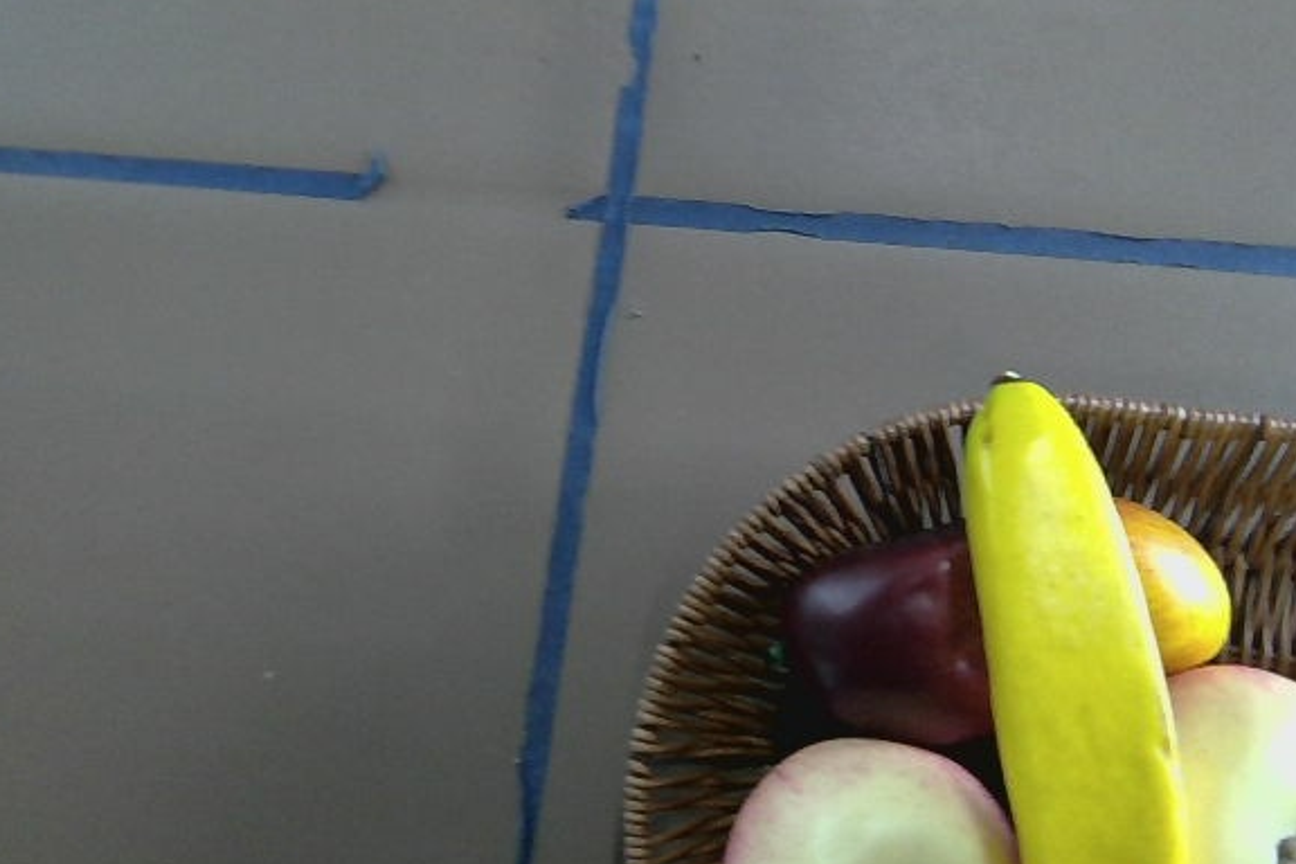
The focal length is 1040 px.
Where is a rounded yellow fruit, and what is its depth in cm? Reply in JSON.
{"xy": [1186, 595], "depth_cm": 27.6}
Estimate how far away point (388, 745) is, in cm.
34.9
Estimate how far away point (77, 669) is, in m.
0.362
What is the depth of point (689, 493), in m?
0.349
